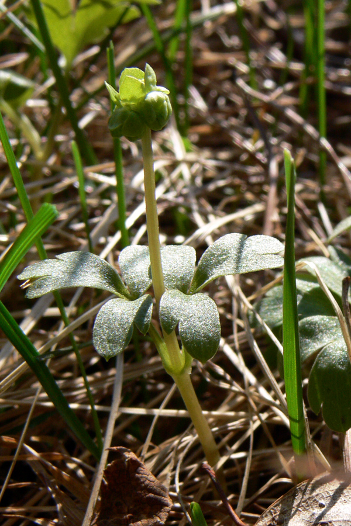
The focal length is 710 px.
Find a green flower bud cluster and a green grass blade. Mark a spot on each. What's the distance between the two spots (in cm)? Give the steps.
Green flower bud cluster: at (138, 104), depth ≈ 12.2 cm
Green grass blade: at (292, 320), depth ≈ 13.1 cm
Offset across the image ≈ 4.7 cm
Depth offset = 13.1 − 12.2 = 0.9 cm
Distance = √(offset across the image² + depth offset²) = √(4.7² + 0.9²) = 4.8 cm
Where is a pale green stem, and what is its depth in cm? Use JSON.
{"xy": [169, 339], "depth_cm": 13.1}
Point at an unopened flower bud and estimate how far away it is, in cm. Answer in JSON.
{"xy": [157, 110], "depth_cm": 12.1}
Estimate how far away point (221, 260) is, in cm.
13.1
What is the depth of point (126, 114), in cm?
12.2
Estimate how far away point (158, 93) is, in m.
0.12
